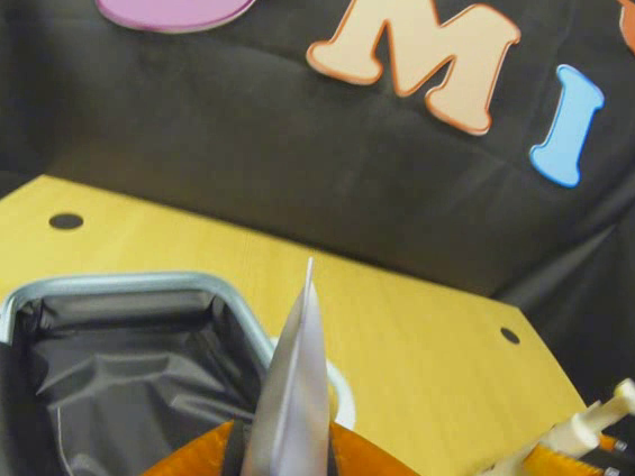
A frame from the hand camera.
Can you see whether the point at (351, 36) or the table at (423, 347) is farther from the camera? The table at (423, 347).
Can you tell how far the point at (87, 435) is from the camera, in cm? ~19.3 centimeters.
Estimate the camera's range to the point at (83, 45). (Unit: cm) ~39.3 centimeters.
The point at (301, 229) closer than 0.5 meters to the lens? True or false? False.
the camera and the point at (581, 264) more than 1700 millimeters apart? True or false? False.
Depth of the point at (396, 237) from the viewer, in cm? ~64.7 centimeters.
